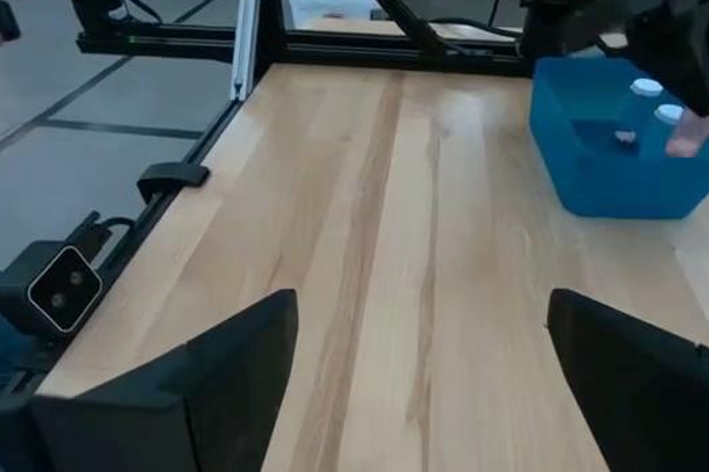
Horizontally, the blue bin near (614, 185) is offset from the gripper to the right.
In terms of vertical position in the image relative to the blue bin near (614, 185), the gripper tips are further down.
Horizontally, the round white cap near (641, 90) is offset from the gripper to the right.
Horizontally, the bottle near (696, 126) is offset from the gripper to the right.
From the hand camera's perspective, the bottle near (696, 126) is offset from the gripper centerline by 1.2 cm up.
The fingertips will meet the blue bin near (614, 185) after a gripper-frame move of 17.2 cm right, 3.2 cm down and 23.8 cm forward.
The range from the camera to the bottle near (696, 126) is 33.9 cm.
